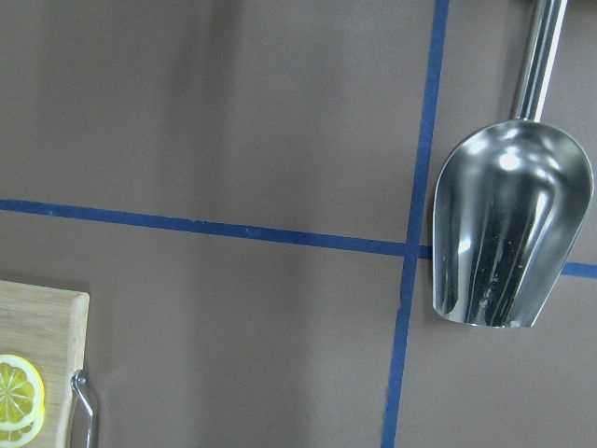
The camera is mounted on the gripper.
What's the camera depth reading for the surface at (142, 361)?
0.346 m
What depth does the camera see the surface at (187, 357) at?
0.343 m
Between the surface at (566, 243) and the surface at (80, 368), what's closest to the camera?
the surface at (566, 243)
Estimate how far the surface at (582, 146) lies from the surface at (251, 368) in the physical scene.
0.297 m
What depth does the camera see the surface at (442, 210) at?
0.301 m
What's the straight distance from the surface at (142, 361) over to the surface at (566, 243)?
0.325 m
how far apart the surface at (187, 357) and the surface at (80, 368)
0.086 m
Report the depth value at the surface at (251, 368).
0.339 m
